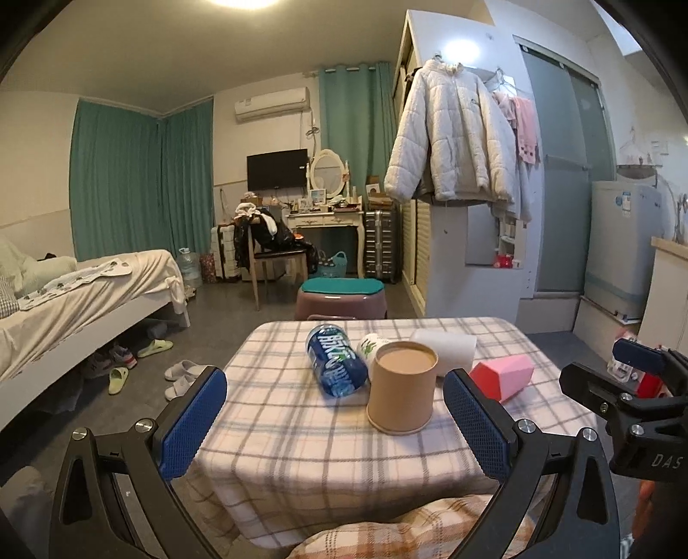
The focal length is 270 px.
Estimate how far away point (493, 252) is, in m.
1.40
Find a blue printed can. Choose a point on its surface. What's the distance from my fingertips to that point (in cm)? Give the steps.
Where the fingertips would meet: pixel (333, 363), depth ≈ 13.1 cm
Blue printed can: pixel (338, 359), depth ≈ 33.3 cm
Ahead = object depth - fingertip depth = 33.3 - 13.1 = 20.2 cm
Right of the fingertips ≈ 0.5 cm
Down from the fingertips ≈ 4.9 cm
Distance = sqrt(ahead^2 + right^2 + down^2) = sqrt(20.2^2 + 0.5^2 + 4.9^2) = 20.8 cm
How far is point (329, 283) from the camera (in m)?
1.03
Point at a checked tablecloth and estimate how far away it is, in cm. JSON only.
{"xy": [301, 430], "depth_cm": 29.4}
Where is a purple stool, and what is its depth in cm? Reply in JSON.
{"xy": [342, 297], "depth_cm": 91.3}
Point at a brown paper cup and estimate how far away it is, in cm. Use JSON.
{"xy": [402, 387], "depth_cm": 26.2}
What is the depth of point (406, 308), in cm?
197.6
